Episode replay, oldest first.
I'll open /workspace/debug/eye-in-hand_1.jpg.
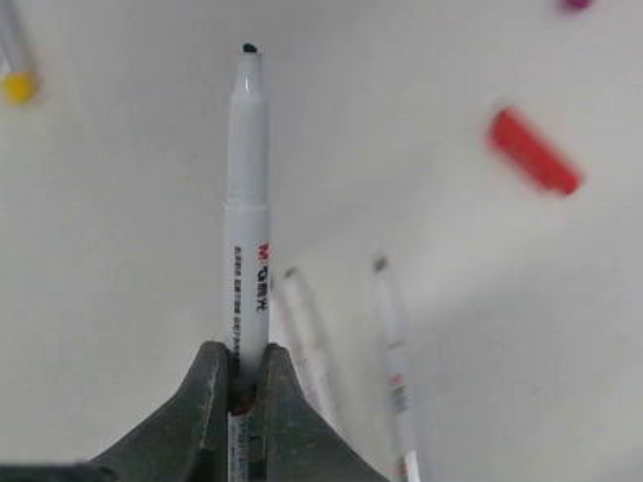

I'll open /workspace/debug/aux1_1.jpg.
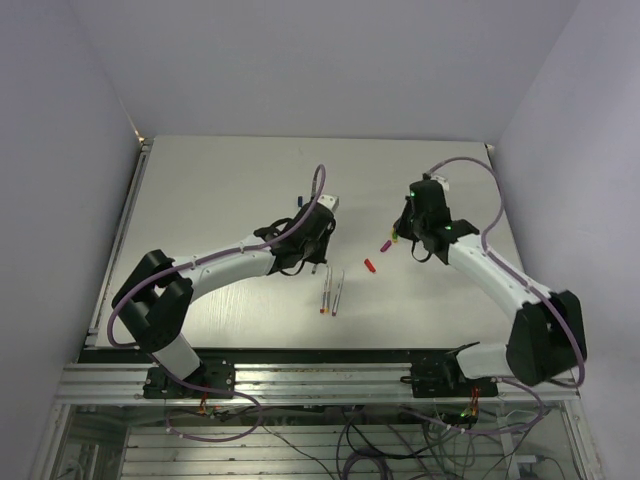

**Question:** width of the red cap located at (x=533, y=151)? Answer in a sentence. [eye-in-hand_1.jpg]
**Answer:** The red cap located at (x=533, y=151) measures 15 mm across.

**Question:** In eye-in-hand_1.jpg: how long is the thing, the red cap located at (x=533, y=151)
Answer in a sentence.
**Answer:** The longest side of the red cap located at (x=533, y=151) is approximately 42 mm.

